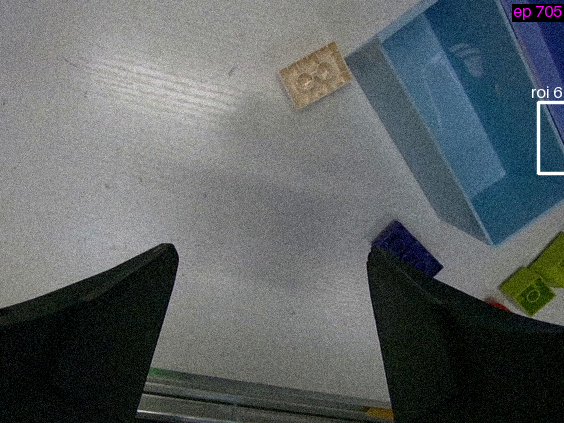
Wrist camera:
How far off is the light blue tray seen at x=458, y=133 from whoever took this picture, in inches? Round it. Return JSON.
{"estimate_in": 11}
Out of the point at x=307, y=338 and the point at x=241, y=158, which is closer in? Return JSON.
{"estimate": "point at x=241, y=158"}
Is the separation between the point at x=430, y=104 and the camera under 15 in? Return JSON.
{"estimate": true}
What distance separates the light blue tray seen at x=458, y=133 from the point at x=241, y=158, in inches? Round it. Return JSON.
{"estimate_in": 7}
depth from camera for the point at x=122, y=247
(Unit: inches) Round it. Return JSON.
{"estimate_in": 11}
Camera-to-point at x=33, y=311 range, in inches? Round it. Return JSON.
{"estimate_in": 3}
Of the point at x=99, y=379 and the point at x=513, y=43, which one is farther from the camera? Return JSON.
{"estimate": "point at x=513, y=43"}
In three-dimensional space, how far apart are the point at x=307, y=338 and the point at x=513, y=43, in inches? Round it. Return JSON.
{"estimate_in": 11}
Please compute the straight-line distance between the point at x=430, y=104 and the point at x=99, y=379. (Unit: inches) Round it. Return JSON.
{"estimate_in": 11}
